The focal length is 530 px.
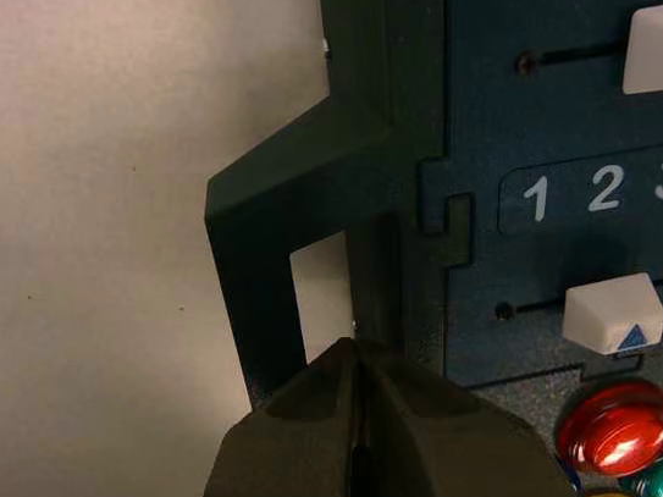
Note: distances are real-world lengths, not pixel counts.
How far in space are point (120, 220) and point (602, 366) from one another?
0.505 feet

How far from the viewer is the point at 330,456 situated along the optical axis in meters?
0.076

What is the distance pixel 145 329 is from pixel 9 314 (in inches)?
1.93

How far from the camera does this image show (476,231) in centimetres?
11.2

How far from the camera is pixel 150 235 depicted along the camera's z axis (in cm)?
18.3

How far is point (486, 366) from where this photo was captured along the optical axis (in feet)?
0.429

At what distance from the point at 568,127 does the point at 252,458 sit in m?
0.084

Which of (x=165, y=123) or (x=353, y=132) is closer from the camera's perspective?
(x=353, y=132)

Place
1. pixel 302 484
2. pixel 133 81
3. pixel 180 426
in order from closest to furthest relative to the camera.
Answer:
pixel 302 484 → pixel 133 81 → pixel 180 426

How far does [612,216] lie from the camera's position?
11.6 cm

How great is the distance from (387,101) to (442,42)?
1.4cm

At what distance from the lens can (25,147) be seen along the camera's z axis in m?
0.165

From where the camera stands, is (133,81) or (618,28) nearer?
(618,28)

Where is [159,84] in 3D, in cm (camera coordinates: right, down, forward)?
(-5.3, -5.0, 16.1)

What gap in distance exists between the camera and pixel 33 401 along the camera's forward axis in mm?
210

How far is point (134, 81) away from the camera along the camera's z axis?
6.30 inches

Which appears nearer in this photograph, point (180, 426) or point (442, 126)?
point (442, 126)

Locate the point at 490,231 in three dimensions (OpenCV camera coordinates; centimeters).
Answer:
(3.3, -0.4, 11.2)

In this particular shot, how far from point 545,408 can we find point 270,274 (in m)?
0.087

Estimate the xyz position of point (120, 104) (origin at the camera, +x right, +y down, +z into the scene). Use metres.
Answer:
(-0.065, -0.044, 0.162)

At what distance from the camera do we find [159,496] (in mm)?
251

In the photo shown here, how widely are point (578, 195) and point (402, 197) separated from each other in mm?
38

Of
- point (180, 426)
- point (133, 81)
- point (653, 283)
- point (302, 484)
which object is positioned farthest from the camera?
point (180, 426)
